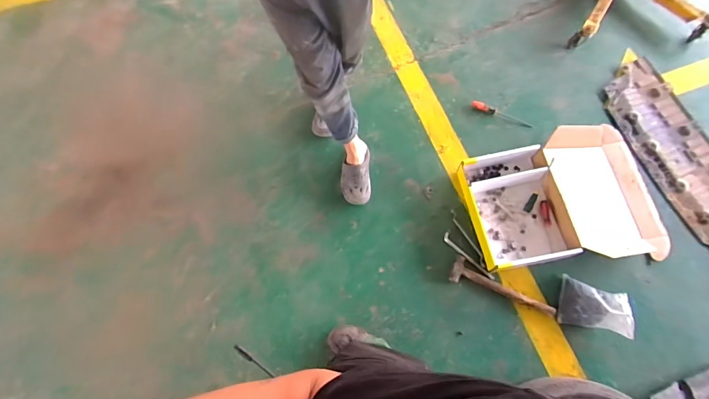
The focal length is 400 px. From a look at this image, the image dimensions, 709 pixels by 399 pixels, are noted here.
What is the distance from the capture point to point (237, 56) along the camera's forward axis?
188.4 cm

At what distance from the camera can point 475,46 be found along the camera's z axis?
194.1 centimetres

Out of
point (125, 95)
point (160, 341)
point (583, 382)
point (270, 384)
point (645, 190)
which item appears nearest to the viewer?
point (270, 384)

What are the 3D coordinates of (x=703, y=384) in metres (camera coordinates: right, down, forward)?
(1.195, 0.635, 1.362)

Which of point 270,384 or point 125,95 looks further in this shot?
point 125,95

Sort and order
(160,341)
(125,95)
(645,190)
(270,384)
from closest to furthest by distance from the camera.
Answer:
(270,384) → (160,341) → (645,190) → (125,95)

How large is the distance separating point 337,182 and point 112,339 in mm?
1026

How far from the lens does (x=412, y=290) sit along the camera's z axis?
1.486 meters

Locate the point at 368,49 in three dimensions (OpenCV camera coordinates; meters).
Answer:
(0.064, -0.702, 1.878)

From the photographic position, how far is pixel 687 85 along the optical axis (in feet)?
6.807

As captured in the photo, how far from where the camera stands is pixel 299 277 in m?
1.516

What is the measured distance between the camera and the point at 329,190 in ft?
5.374

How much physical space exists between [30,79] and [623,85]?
8.808ft

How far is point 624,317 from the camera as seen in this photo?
4.613 feet

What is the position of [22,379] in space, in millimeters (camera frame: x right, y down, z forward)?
(-1161, 629, 1414)

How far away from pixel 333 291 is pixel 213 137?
86.6 centimetres

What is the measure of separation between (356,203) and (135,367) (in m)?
1.004

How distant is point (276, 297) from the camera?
1467 mm

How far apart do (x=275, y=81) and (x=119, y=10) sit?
2.851 feet

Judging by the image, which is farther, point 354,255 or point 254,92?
point 254,92

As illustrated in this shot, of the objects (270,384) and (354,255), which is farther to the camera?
(354,255)

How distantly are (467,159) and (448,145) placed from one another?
0.151m

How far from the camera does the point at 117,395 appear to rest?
4.673 ft
